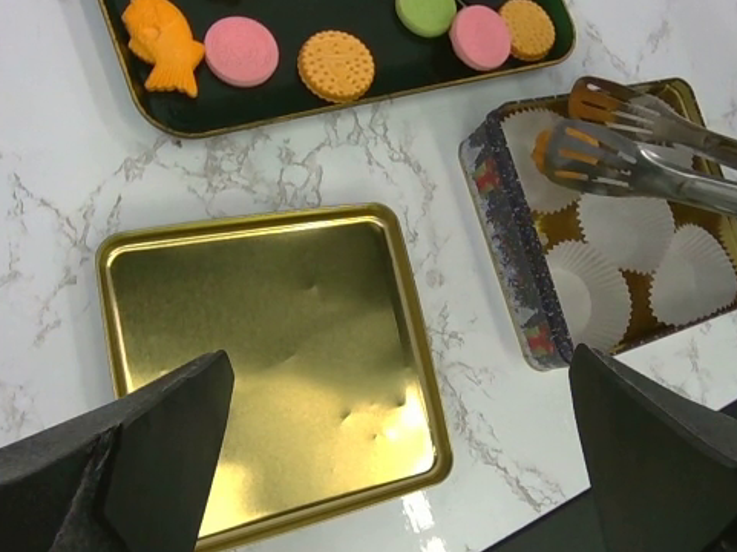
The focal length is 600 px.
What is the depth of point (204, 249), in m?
0.343
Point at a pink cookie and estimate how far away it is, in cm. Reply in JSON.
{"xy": [239, 43], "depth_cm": 36.7}
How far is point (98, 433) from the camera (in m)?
0.092
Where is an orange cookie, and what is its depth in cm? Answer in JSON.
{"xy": [336, 65], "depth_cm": 38.1}
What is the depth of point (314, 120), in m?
0.386
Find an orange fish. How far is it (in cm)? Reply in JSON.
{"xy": [161, 42], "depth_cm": 34.4}
